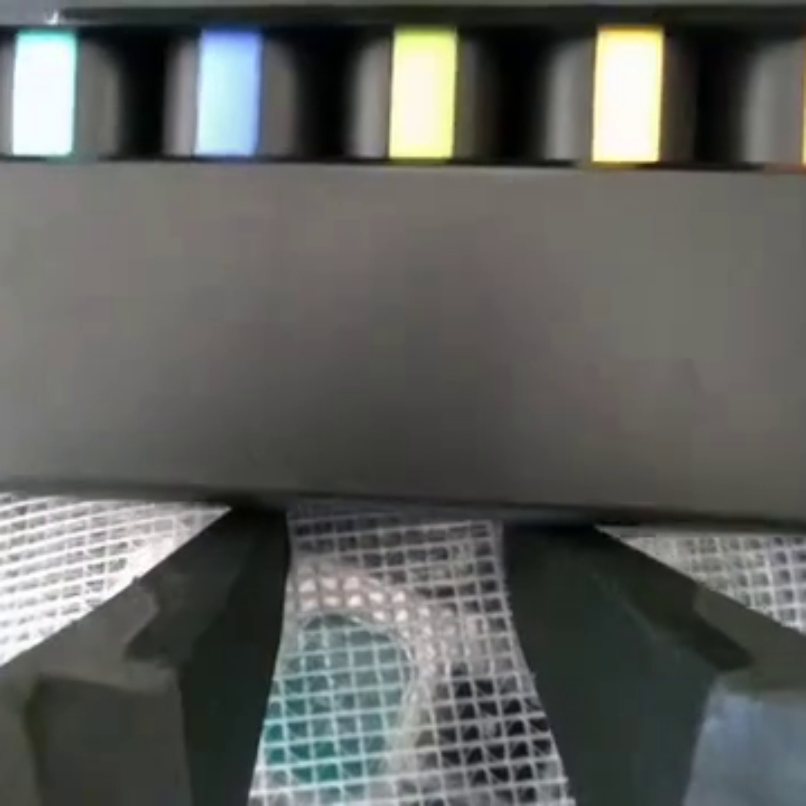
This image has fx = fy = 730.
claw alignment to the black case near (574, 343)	1 centimeter right, 3 centimeters up
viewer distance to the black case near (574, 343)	8 centimeters
